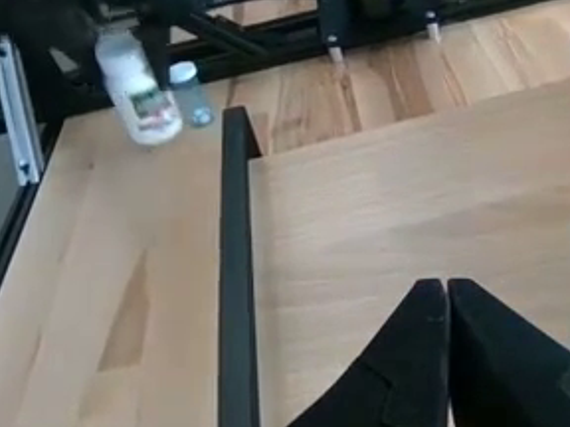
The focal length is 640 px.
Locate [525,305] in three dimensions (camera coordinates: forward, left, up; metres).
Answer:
(0.232, -0.091, -0.035)

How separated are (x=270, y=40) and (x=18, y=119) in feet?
0.87

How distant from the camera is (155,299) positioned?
1.650 ft

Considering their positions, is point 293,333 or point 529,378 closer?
point 529,378

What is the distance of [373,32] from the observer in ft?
2.20

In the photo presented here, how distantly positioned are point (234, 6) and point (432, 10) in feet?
0.96

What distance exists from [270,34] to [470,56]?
0.751 feet

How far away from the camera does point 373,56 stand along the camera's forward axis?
66.4 centimetres

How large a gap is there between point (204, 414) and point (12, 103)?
415 mm

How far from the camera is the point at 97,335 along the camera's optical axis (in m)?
0.49

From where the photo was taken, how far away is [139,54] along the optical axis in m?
0.54

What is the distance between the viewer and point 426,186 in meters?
0.29

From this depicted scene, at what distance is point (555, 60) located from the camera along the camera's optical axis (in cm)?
57.3

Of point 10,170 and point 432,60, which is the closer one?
point 432,60

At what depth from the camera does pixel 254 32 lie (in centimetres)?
72.2

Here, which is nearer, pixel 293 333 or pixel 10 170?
pixel 293 333

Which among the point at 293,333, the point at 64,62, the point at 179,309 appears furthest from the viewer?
the point at 64,62

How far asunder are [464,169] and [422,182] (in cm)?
2.1

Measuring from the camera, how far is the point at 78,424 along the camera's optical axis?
1.456ft

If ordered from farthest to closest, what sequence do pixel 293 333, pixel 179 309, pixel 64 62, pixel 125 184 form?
pixel 64 62 → pixel 125 184 → pixel 179 309 → pixel 293 333

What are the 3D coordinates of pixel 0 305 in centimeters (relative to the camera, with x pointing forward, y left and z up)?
(55.0, 22.0, -7.2)

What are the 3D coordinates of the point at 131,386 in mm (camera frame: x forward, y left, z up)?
(452, 99, -115)

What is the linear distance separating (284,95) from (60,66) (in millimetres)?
276
